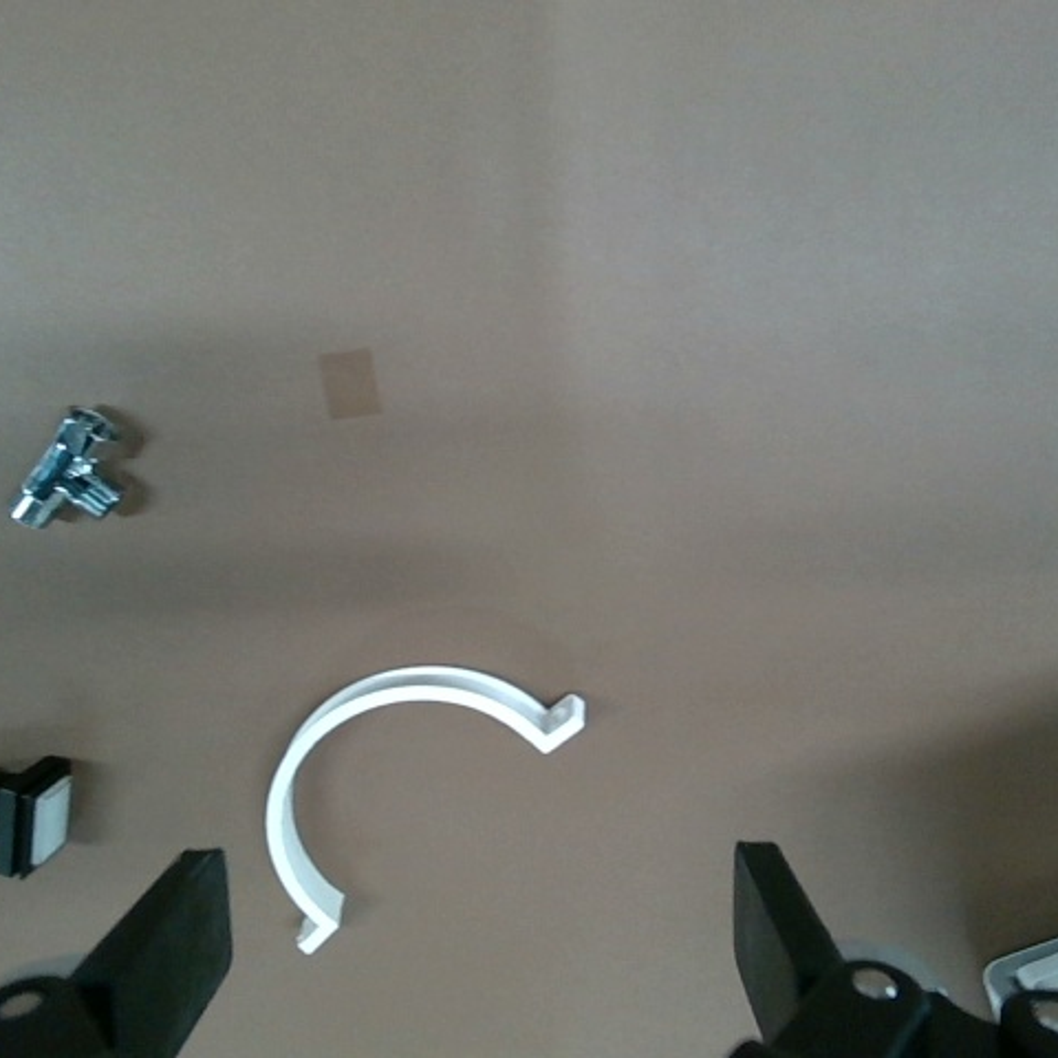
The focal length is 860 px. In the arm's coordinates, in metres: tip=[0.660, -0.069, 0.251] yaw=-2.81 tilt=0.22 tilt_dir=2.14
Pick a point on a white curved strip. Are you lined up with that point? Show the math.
White curved strip: at (448, 684)
Going straight down, the gripper lands at: (489, 509)
Error right in the picture ≈ -0.023 m
Error up in the picture ≈ -0.087 m
Picture right, in the arm's axes = (cos(yaw), sin(yaw)) = (cos(-2.81), sin(-2.81)) = (-0.946, -0.326)
Picture up, in the arm's axes = (-sin(yaw), cos(yaw)) = (0.326, -0.946)
Move = error right × picture right + error up × picture up = -0.023 × (-0.946, -0.326) + (-0.087) × (0.326, -0.946) = (-0.007, 0.090) m
New position = tip + move = (0.660, -0.069) + (-0.007, 0.090) = (0.653, 0.021) m
Length of the move = √((-0.007)² + 0.090²) = 0.090 m
Lined up (within 0.02 m)? 0.090 ≥ 0.02, so no
